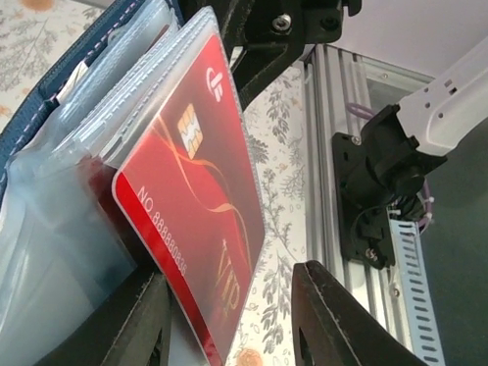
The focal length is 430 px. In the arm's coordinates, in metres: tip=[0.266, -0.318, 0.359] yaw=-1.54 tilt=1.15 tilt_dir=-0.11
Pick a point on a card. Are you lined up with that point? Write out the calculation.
Card: at (187, 197)
Where the gripper would land if lowered straight down: (214, 306)
Gap right in the picture ≈ -0.014 m
Gap up in the picture ≈ 0.015 m
Picture right, in the arm's axes = (cos(yaw), sin(yaw)) = (cos(-1.54), sin(-1.54)) = (0.031, -1.000)
Picture up, in the arm's axes = (-sin(yaw), cos(yaw)) = (1.000, 0.031)
Move = gap right × picture right + gap up × picture up = -0.014 × (0.031, -1.000) + 0.015 × (1.000, 0.031) = (0.015, 0.014) m
New position = tip + move = (0.266, -0.318) + (0.015, 0.014) = (0.281, -0.304) m
Distance to move = √(0.015² + 0.014²) = 0.021 m
Lined up (within 0.02 m)? 0.021 ≥ 0.02, so no
